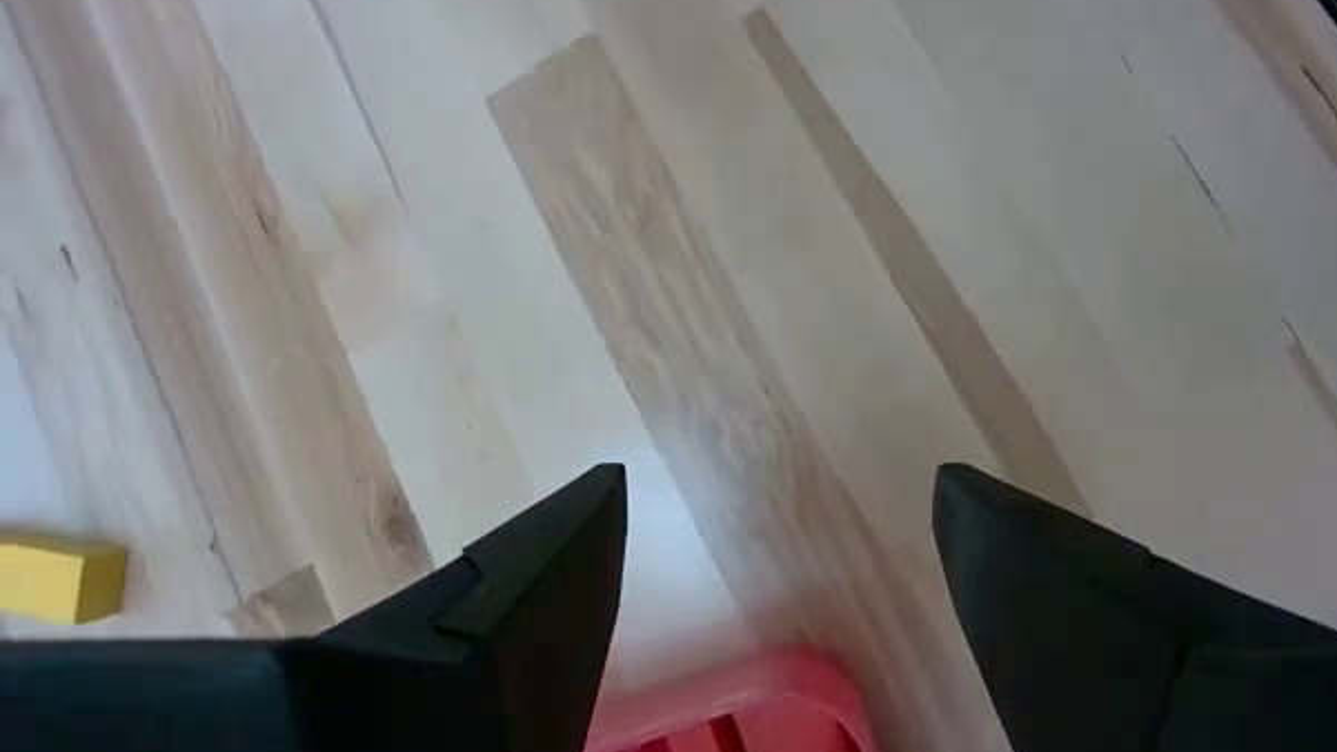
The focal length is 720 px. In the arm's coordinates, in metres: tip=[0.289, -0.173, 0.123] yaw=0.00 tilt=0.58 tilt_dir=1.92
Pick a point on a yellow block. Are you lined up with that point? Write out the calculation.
Yellow block: at (61, 575)
Going straight down, the gripper lands at: (837, 505)
Error right in the picture: about -0.273 m
Error up in the picture: about -0.022 m
Picture right, in the arm's axes = (cos(yaw), sin(yaw)) = (cos(0.00), sin(0.00)) = (1.000, 0.000)
Picture up, in the arm's axes = (-sin(yaw), cos(yaw)) = (0.000, 1.000)
Move = error right * picture right + error up * picture up = -0.273 * (1.000, 0.000) + (-0.022) * (0.000, 1.000) = (-0.273, -0.022) m
Target = tip + move = (0.289, -0.173) + (-0.273, -0.022) = (0.016, -0.195) m
Distance to move = sqrt((-0.273)^2 + (-0.022)^2) = 0.274 m
Lined up (within 0.02 m)? 0.274 >= 0.02, so no
